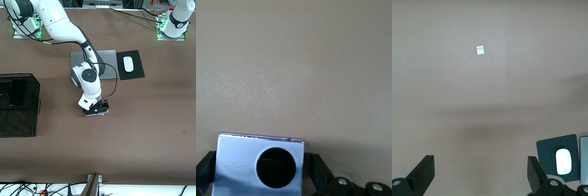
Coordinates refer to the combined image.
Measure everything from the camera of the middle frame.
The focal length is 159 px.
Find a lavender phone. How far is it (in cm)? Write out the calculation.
Pixel: (260, 163)
Opposite edges: (215, 163), (302, 169)
Size in pixels = √((302 − 215)² + (169 − 163)²) = 87 px
Actual size ≈ 7.1 cm
Distance = focal length × actual size ÷ size in pixels = 159 × 7.1 ÷ 87 = 13.0 cm
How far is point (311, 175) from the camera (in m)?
0.138
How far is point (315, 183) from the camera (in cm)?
12.9
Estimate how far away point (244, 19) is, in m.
0.167
